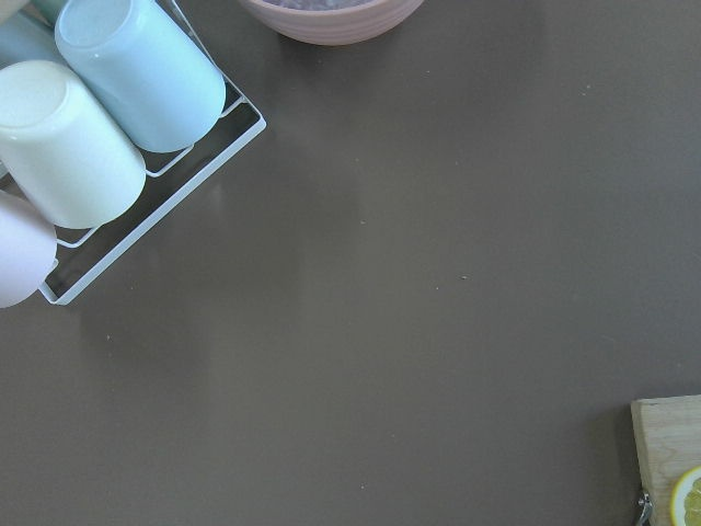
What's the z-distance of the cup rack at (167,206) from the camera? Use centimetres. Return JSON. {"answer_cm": 41.8}
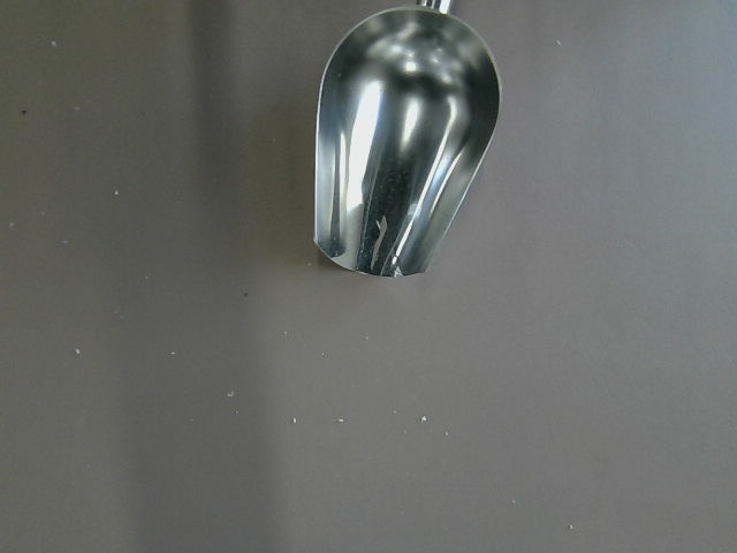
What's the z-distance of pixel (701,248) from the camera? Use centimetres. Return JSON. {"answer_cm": 33.6}
